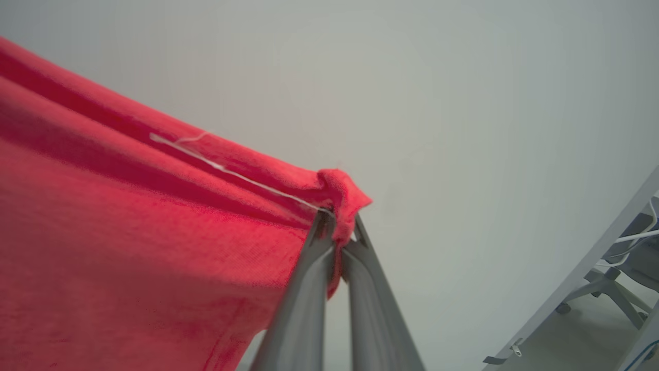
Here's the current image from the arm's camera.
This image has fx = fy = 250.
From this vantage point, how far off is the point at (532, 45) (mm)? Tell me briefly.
Roughly 218 millimeters from the viewpoint.
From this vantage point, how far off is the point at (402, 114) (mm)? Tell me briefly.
Roughly 250 millimeters from the viewpoint.
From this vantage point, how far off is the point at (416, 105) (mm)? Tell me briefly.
Roughly 246 millimeters from the viewpoint.
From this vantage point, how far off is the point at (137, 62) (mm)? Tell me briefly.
Roughly 311 millimeters from the viewpoint.
